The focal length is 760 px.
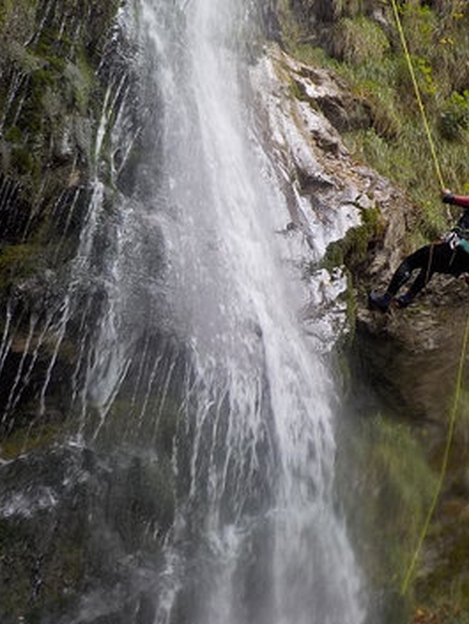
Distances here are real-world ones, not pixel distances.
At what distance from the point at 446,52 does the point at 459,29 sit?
427 millimetres

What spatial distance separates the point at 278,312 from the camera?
619 cm

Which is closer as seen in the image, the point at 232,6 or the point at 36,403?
the point at 36,403

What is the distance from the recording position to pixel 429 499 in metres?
6.14

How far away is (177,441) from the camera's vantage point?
5487mm

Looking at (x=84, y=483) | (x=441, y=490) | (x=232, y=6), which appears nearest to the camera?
(x=84, y=483)

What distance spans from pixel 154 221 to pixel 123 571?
2.42 metres

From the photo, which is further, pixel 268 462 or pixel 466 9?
pixel 466 9

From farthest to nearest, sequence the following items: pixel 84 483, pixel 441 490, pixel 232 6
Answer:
pixel 232 6
pixel 441 490
pixel 84 483

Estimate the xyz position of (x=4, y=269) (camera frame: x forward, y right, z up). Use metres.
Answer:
(5.25, -1.50, 0.30)

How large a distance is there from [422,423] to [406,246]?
5.54 ft

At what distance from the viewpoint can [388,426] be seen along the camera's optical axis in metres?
6.51

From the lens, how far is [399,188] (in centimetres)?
727

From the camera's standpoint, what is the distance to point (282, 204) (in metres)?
6.59

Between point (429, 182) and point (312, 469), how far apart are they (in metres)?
3.29

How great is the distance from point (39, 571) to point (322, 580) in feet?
6.42

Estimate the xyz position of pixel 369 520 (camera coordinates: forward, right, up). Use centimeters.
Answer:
(604, 107, -161)

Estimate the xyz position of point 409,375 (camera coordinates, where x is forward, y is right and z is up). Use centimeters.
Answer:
(673, 158, -56)

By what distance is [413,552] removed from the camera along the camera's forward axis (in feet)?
19.4

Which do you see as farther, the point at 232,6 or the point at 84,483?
the point at 232,6

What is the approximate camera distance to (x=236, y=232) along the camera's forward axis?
6226 millimetres

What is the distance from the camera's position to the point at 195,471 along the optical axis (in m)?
5.49

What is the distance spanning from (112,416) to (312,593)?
6.16 feet
